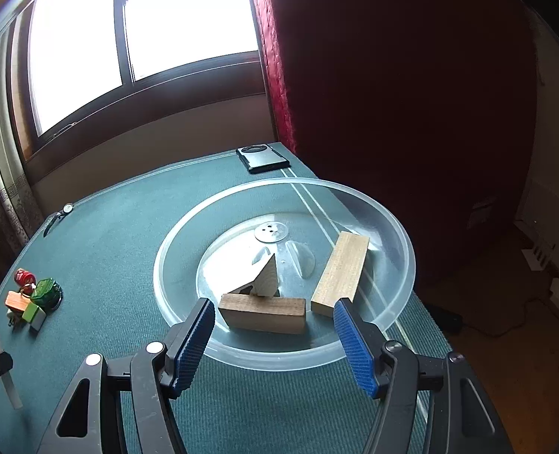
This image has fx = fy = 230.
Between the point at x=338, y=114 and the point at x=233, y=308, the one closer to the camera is the point at x=233, y=308.
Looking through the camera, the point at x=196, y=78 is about 55.1 cm away.
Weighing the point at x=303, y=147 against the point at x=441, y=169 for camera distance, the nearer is the point at x=303, y=147.
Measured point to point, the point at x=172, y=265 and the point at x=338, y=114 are 43.9 cm apart.
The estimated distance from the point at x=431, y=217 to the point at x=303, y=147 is 52.4 cm.
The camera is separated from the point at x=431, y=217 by 66.6 cm.
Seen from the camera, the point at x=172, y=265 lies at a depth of 19.2 cm.
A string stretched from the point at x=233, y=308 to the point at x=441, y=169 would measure 73.6 cm.
